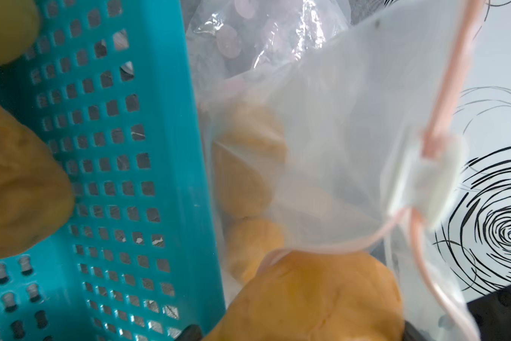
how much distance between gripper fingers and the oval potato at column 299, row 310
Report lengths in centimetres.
2.7 cm
